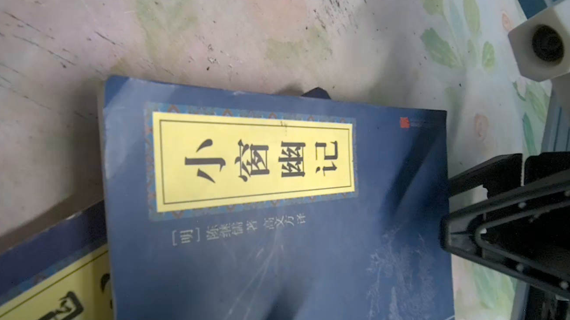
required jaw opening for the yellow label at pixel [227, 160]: 2.9 centimeters
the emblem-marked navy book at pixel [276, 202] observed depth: 11.4 centimeters
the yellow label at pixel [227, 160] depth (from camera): 10.3 centimeters
